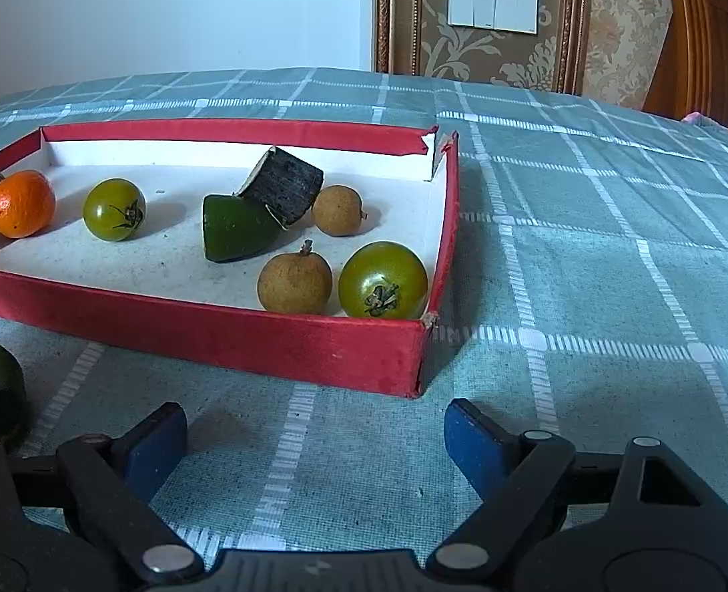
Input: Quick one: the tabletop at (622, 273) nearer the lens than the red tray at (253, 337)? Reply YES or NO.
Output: NO
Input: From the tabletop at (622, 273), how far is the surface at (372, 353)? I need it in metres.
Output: 0.165
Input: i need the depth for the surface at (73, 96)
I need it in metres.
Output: 0.544
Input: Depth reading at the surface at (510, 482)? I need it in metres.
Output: 0.076
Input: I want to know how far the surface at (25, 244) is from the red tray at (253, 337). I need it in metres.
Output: 0.180
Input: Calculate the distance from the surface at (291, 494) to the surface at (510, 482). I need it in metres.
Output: 0.081
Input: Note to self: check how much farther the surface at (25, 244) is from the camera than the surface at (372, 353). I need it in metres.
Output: 0.079
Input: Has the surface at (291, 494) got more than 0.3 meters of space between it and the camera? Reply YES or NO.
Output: NO
